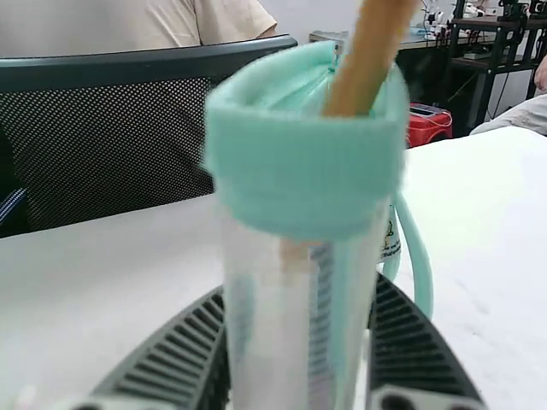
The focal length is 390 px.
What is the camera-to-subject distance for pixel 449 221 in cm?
41.1

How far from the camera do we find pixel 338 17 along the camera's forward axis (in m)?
2.306

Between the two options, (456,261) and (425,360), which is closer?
(425,360)

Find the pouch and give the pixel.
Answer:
(302, 162)

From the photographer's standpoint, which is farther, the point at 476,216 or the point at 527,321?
the point at 476,216

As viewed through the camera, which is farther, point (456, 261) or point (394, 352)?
point (456, 261)

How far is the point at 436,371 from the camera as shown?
8.5 centimetres

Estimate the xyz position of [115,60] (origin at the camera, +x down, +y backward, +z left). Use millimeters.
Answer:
(-131, -349, 143)

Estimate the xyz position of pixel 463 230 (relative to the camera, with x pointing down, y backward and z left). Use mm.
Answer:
(25, -395, -193)

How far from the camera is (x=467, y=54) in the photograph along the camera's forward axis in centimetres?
191.7

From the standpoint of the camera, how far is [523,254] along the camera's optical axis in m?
0.356

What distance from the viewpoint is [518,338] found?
0.893 feet

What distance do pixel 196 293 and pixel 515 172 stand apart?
1.431 feet

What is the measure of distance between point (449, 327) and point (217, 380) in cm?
24.4

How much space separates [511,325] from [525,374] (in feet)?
0.147

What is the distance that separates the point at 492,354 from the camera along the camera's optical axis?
26.1 centimetres

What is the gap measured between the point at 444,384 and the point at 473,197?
16.65 inches

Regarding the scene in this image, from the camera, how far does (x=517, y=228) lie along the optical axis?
39.3 cm
